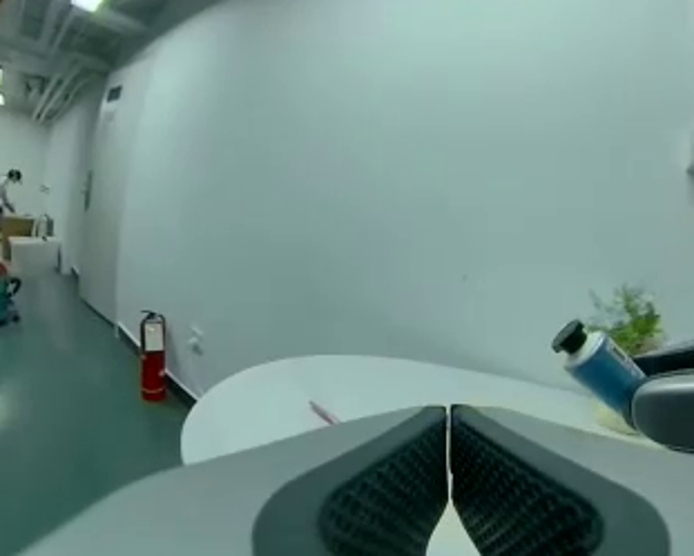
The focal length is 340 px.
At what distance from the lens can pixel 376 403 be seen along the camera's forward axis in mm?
624

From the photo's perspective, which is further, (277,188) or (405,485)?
(277,188)

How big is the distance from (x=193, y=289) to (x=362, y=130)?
1.161 meters

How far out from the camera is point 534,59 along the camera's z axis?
0.657 metres

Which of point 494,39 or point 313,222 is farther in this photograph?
point 313,222

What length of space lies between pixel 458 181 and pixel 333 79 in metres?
0.621

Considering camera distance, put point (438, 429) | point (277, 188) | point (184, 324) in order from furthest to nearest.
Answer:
point (184, 324) → point (277, 188) → point (438, 429)

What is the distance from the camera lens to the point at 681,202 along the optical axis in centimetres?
47.6

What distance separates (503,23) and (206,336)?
1.703m

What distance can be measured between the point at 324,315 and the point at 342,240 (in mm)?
254

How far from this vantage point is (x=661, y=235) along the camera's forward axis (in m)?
0.512

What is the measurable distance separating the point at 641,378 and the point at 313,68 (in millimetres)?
1349

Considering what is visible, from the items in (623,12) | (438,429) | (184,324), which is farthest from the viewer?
(184,324)

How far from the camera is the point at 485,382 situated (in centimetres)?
72.3

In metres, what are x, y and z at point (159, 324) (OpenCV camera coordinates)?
(-0.975, 0.251, 1.759)

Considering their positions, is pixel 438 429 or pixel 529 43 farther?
pixel 529 43

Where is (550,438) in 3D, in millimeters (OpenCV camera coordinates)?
(48, 42, 71)

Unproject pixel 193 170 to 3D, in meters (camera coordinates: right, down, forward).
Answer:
(-0.799, -0.519, 1.686)

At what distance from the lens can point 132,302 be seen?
2.259m

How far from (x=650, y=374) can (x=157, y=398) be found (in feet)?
7.125

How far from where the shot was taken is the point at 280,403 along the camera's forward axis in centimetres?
59.7

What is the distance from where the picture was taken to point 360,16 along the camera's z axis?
1.008m

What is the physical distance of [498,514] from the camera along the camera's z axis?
0.242 feet
